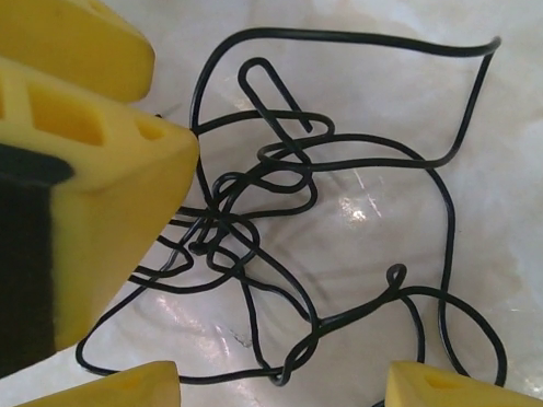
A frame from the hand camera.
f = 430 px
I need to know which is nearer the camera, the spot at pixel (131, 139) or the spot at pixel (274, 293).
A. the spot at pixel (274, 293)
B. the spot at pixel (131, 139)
B
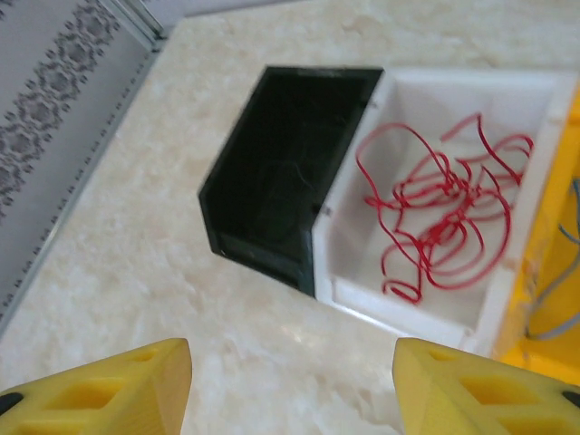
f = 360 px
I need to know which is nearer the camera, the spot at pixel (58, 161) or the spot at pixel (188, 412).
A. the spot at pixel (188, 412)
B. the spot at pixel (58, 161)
A
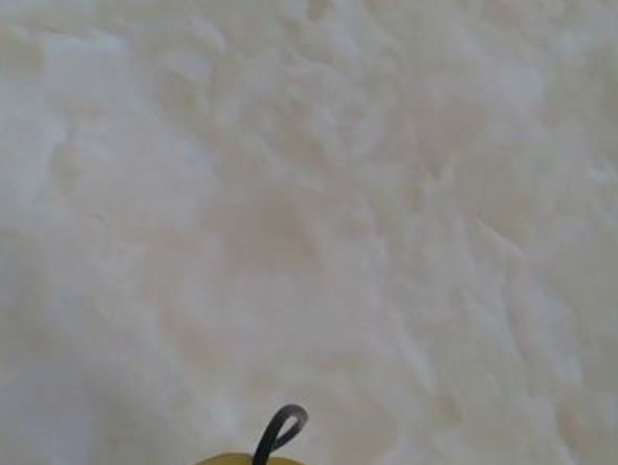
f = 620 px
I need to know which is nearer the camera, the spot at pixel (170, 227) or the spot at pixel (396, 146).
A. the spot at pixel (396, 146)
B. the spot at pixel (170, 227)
B
